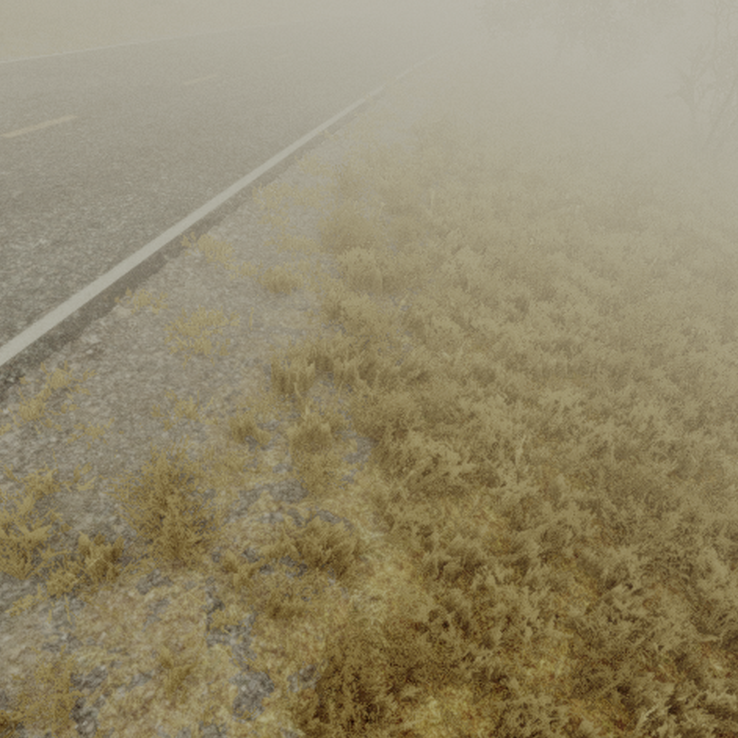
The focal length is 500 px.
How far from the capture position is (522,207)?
11.0m

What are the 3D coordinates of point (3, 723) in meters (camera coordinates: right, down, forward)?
(-2.03, 1.97, 2.68)

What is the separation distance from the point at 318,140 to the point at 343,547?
11.1 m

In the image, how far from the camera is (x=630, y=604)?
3.59 m

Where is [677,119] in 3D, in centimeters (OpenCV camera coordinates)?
(1440, -1145, 2409)

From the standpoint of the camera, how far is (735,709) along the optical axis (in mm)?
3360

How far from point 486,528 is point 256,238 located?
19.3 feet

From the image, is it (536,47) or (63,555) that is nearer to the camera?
(63,555)

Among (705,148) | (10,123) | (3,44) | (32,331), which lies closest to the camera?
(32,331)

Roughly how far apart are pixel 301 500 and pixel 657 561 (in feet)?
10.5

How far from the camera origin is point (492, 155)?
12671 mm

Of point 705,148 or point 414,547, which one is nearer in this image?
point 414,547

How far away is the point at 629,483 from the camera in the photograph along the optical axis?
4.75 metres

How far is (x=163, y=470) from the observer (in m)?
3.78

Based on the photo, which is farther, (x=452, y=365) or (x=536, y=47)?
(x=536, y=47)

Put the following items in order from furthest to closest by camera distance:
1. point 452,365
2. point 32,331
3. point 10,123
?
point 10,123, point 452,365, point 32,331

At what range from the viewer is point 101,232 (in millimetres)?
7090

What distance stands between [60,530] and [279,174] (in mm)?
8337

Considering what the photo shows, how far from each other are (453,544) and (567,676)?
1303 mm

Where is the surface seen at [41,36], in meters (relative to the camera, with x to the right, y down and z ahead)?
(-9.49, -9.54, 16.17)

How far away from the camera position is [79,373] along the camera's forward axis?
5160mm

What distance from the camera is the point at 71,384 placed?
502 cm

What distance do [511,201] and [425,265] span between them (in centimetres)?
520
